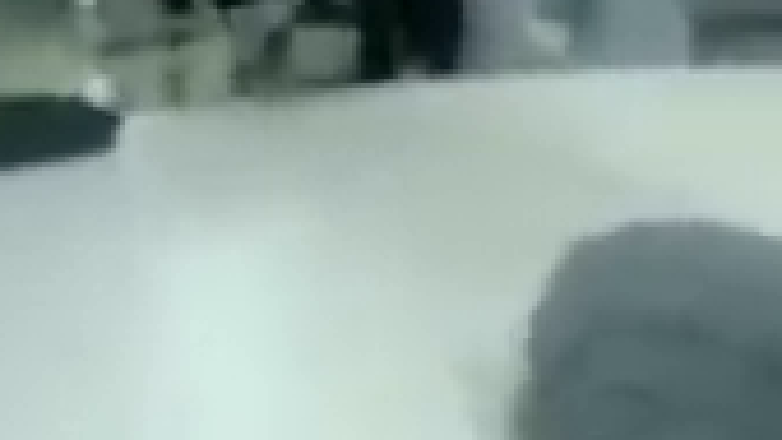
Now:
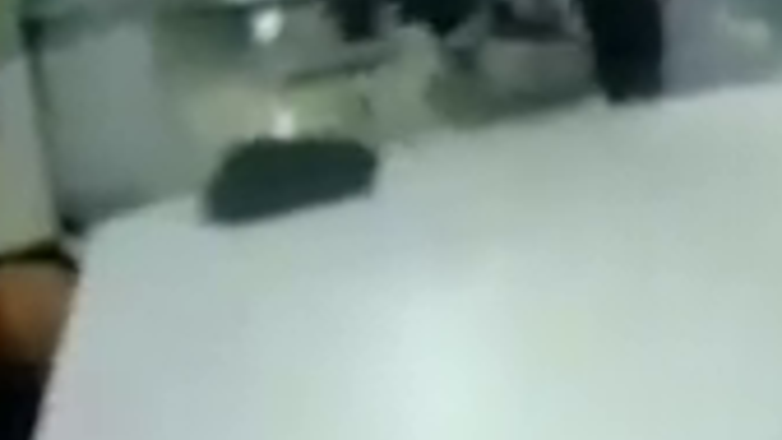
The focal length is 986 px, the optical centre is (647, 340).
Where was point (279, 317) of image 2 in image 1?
[5, 256]
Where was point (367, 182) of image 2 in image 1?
[112, 140]
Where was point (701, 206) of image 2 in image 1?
[402, 182]
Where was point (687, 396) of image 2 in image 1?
[325, 340]
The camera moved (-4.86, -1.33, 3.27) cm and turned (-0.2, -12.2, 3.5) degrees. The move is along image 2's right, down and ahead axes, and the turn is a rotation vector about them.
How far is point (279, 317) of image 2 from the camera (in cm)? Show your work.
Match in image 1: (5, 256)
Lens distortion: too large to triangulate
Depth by eye ≈ 36.6 cm
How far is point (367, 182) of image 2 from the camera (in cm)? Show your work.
Match in image 1: (112, 140)
Lens distortion: too large to triangulate
Depth by eye ≈ 51.5 cm
